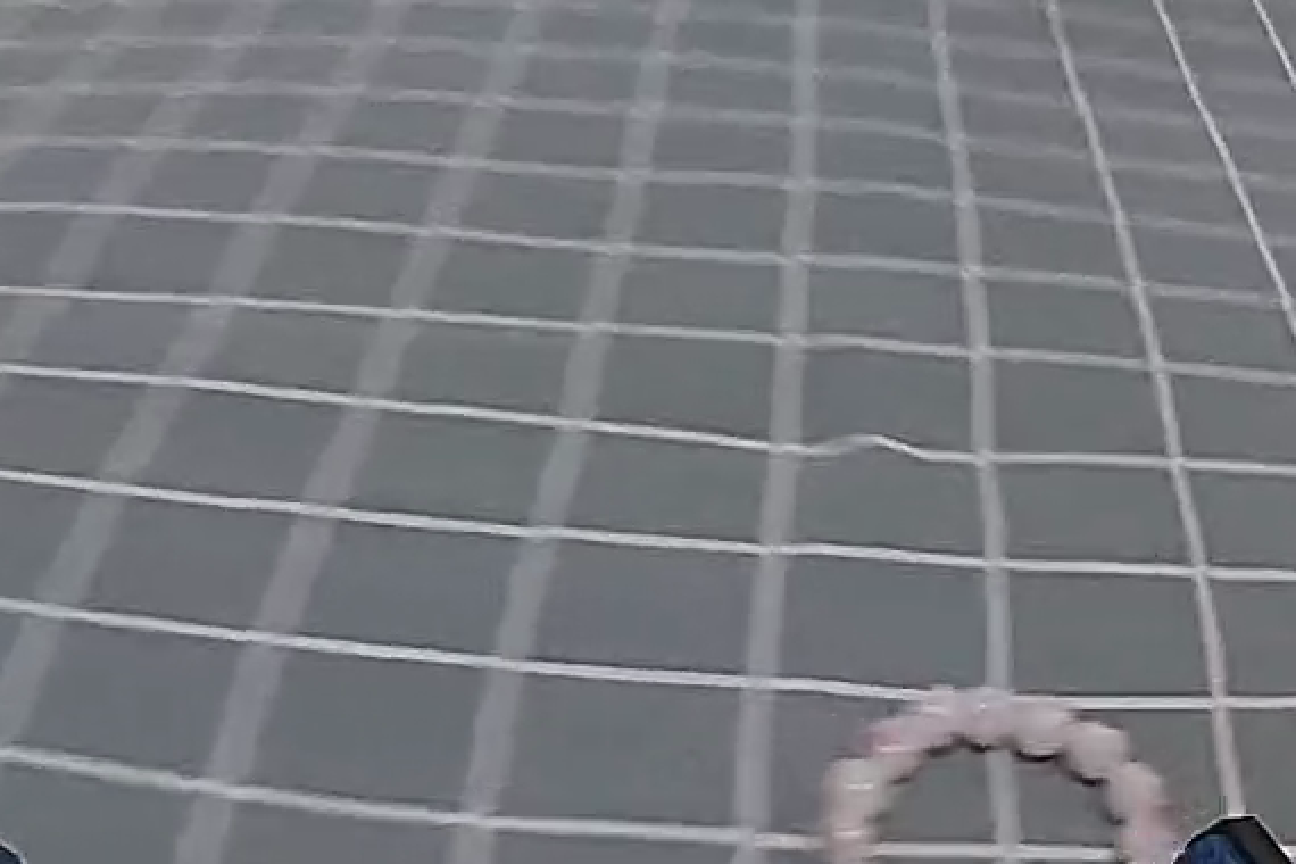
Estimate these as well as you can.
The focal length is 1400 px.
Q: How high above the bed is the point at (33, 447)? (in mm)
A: ~0 mm
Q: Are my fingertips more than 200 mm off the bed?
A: no
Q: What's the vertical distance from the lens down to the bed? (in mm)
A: ~227 mm
